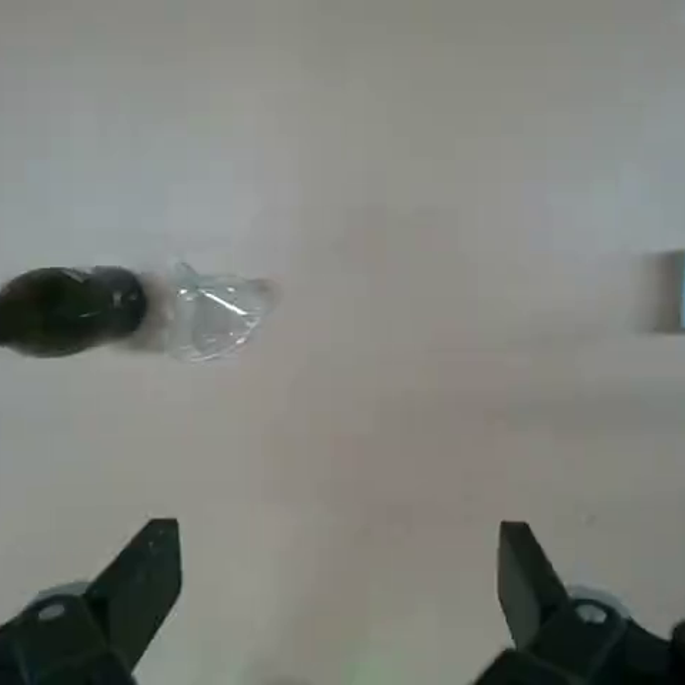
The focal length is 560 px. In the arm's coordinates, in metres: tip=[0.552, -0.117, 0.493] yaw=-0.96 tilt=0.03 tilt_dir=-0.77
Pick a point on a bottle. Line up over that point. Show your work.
Bottle: at (50, 313)
Where the gripper would land: (361, 342)
Gap right in the image ≈ -0.269 m
Gap up in the image ≈ 0.044 m
Image right, in the arm's axes = (cos(yaw), sin(yaw)) = (cos(-0.96), sin(-0.96)) = (0.574, -0.819)
Image up, in the arm's axes = (-sin(yaw), cos(yaw)) = (0.819, 0.574)
Move = gap right · image right + gap up · image up = -0.269 · (0.574, -0.819) + 0.044 · (0.819, 0.574) = (-0.118, 0.246) m
New position = tip + move = (0.552, -0.117) + (-0.118, 0.246) = (0.434, 0.129) m
Distance to move = √((-0.118)² + 0.246²) = 0.273 m
Lined up to begin with (within 0.02 m)? 0.273 ≥ 0.02, so no
